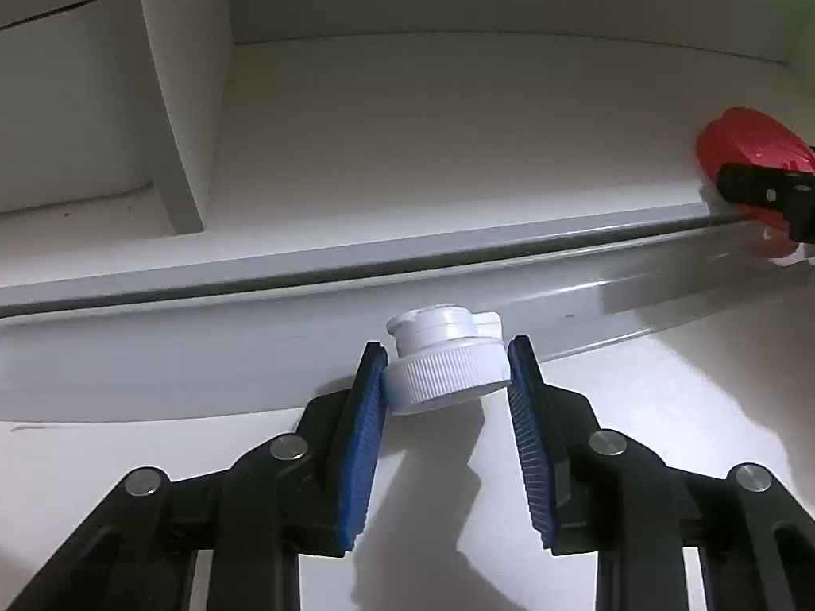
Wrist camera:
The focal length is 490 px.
[request] The small white knob at (450, 354) width?
(A) 0.027 m (B) 0.016 m (C) 0.010 m
[reply] A
[request] Let me know the depth of the small white knob at (450, 354).
(A) 0.025 m (B) 0.108 m (C) 0.223 m (D) 0.052 m
[reply] B
